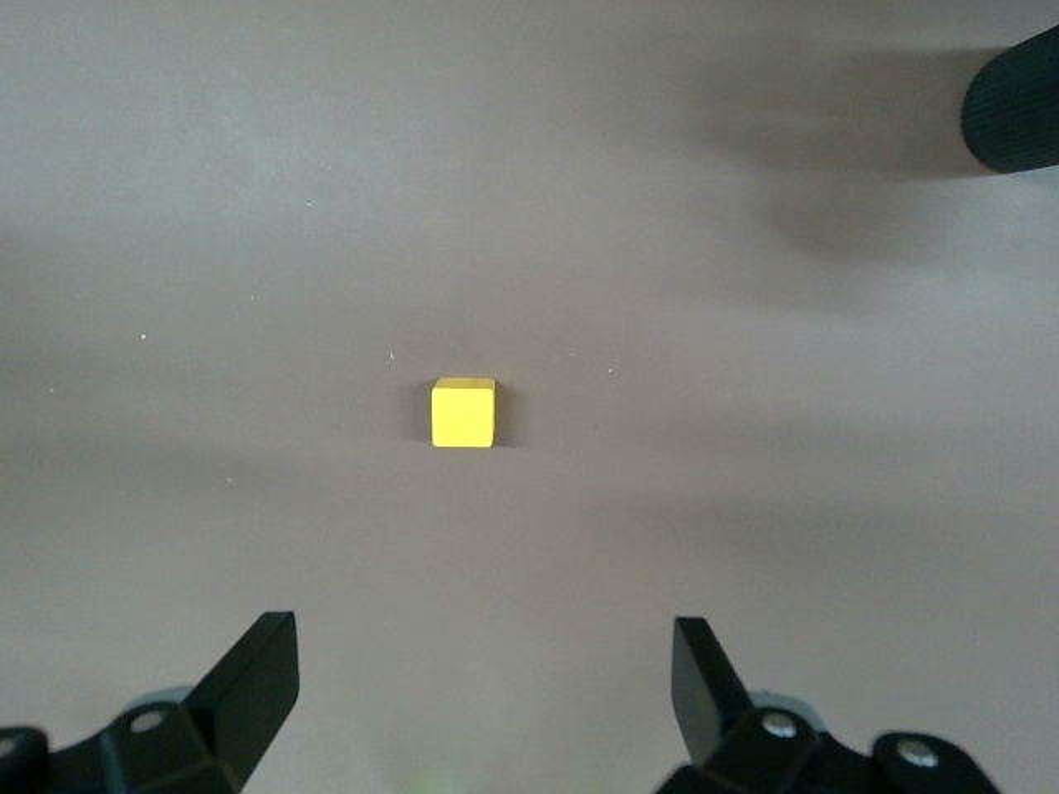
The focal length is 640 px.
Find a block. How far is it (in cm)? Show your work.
Position in the image: (460, 401)
Edge pixels: (432, 412), (493, 412)
Apparent size = 493 − 432 = 61 px
True size ≈ 5.0 cm
Distance from the camera = focal length × true size / apparent size = 640 × 5.0 / 61 = 52.5 cm
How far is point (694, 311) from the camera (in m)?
0.551
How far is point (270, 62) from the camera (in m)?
0.511
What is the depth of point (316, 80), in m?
0.513
